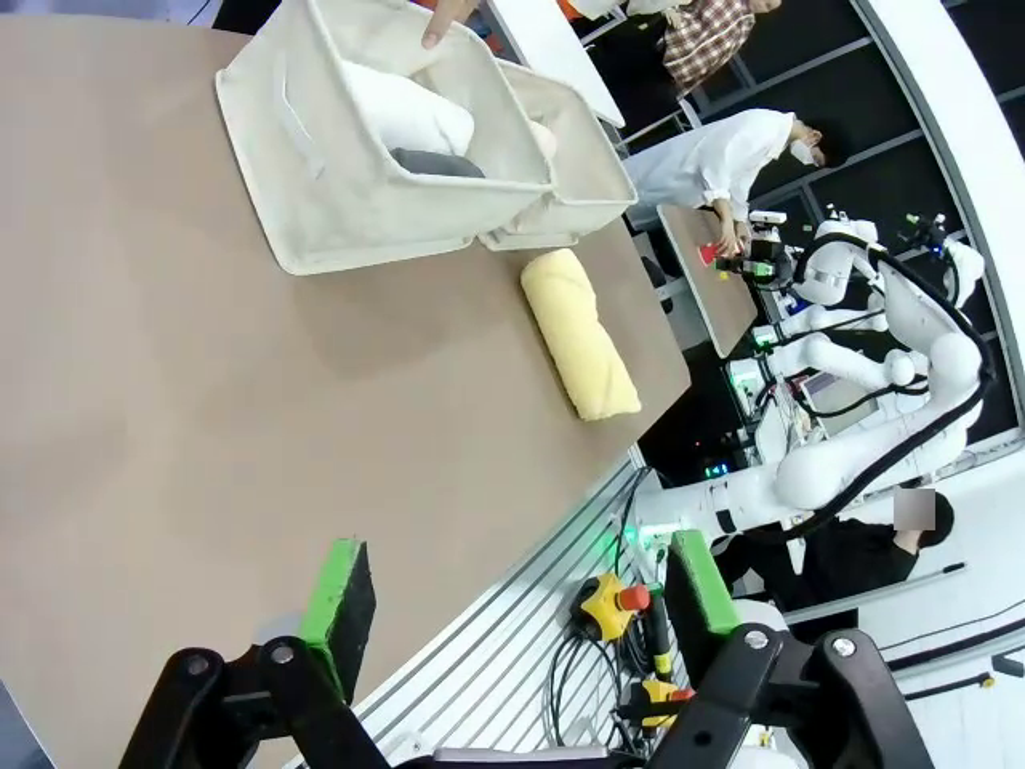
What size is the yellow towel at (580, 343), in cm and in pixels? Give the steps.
True size ≈ 21.2 cm
Opposite edges: (543, 255), (611, 415)
Apparent size = √((611 - 543)² + (415 - 255)²) = 174 px
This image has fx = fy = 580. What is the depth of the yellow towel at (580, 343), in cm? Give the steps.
Distance = focal length × true size / apparent size = 580 × 21.2 / 174 = 70.7 cm
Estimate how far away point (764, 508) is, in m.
0.939
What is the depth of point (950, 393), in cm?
69.5
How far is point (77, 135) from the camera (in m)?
0.303
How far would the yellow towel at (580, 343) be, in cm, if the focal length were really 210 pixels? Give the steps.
Distance = focal length × true size / apparent size = 210 × 21.2 / 174 = 25.6 cm
